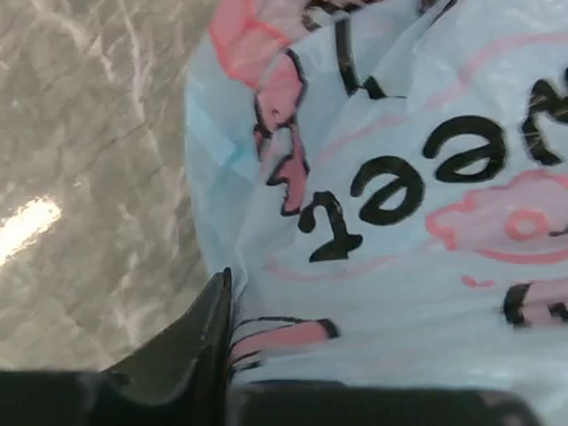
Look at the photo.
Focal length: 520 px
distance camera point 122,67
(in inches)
Close to 9.6 in.
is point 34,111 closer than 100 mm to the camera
No
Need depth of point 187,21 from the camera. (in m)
0.253 m.
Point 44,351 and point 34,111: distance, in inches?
I'd say 4.5 in.
